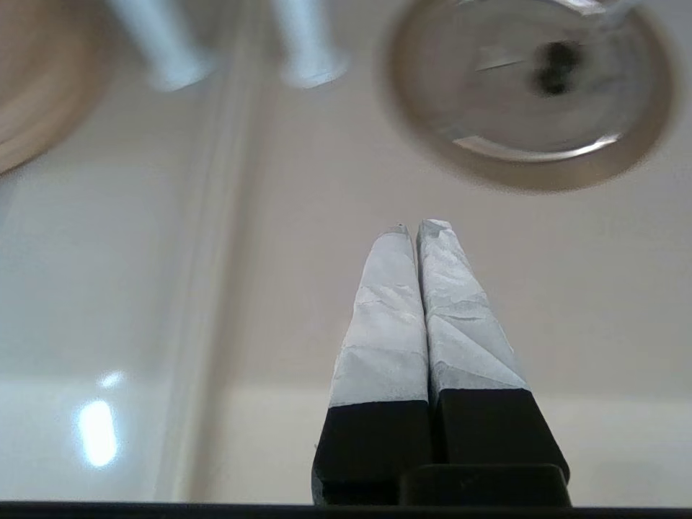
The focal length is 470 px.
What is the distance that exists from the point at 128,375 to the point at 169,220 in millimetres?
152

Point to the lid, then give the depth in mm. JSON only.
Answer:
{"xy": [522, 109], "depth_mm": 479}

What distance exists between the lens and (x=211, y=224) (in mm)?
468

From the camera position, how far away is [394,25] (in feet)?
1.783

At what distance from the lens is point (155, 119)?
0.529m

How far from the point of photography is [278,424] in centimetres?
38.9

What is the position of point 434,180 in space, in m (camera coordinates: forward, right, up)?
(0.460, 0.088, 0.078)

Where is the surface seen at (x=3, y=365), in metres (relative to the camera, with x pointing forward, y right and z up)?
(0.438, -0.310, -0.096)

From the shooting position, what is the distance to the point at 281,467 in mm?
376

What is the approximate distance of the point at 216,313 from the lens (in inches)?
17.02

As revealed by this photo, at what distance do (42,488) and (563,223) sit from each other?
1.655 feet

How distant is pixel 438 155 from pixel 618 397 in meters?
0.273

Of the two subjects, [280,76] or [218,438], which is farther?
[280,76]

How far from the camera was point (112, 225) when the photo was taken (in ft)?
1.581

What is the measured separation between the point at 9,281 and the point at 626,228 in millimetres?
591

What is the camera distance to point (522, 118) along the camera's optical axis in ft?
1.556
